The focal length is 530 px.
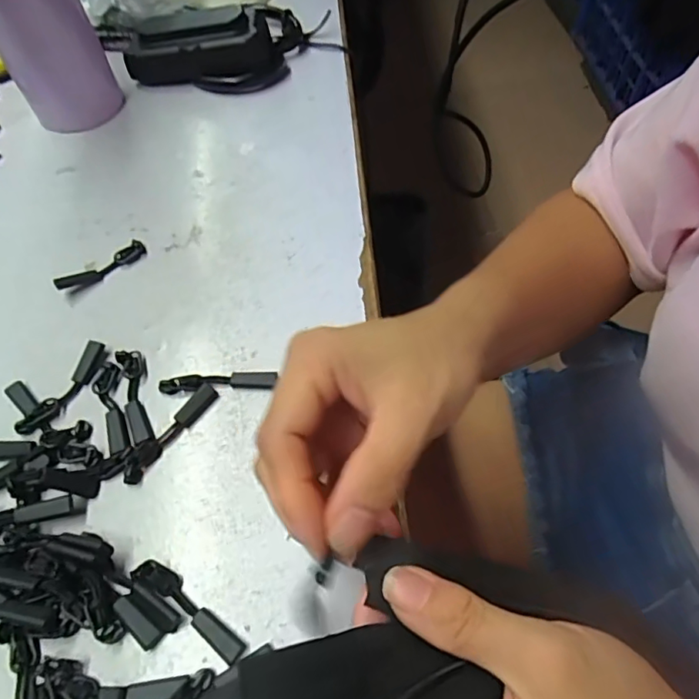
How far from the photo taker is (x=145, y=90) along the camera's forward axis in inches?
15.96

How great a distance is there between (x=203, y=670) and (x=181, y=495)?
7.3cm

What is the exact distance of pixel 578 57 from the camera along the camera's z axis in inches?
65.23

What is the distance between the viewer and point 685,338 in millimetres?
233

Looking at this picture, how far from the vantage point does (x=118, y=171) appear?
1.185ft

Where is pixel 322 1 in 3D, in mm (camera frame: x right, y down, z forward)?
(-25, -322, 489)

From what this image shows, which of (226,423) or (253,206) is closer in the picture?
(226,423)

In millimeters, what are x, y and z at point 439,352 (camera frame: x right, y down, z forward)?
(35, 1, 202)

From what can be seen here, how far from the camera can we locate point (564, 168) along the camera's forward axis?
68.92 inches

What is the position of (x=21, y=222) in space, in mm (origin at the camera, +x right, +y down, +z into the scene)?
(-215, -83, 346)

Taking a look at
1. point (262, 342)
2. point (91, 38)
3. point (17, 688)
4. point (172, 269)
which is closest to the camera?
point (17, 688)

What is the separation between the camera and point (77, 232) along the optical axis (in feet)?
1.106

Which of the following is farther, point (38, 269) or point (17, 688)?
point (38, 269)

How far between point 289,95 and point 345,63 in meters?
0.053

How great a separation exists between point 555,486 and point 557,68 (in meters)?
1.728

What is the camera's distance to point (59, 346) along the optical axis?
289 mm

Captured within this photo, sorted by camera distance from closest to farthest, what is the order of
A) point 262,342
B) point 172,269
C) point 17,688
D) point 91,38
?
point 17,688 → point 262,342 → point 172,269 → point 91,38

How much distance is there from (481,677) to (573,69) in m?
1.931

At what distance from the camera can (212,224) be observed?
0.335 metres

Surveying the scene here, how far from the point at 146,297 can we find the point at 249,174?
0.112m

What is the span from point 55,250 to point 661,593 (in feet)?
1.320

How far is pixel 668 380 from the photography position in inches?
9.43
